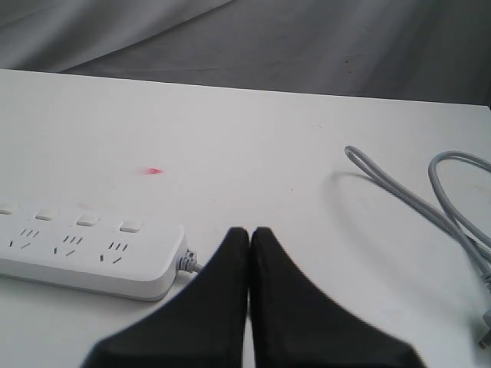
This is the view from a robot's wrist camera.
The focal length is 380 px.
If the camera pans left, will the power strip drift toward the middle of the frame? yes
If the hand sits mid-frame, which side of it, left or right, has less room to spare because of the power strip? left
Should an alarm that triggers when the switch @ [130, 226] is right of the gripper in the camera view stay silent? yes
